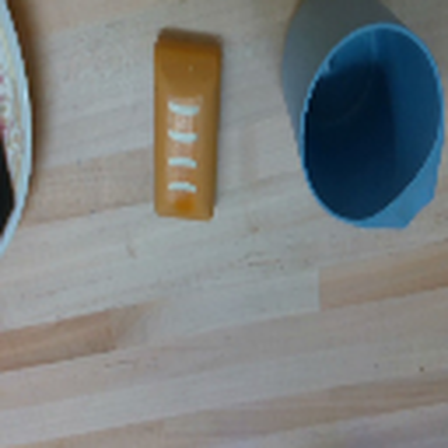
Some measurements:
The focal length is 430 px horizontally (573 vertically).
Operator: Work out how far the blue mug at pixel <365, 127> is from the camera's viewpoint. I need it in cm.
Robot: It's 29.6 centimetres away.
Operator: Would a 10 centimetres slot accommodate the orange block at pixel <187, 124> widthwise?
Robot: yes
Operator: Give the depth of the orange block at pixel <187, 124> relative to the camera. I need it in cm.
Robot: Approximately 29.6 centimetres.
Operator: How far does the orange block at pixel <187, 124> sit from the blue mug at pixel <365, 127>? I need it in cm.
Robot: My estimate is 12.2 centimetres.
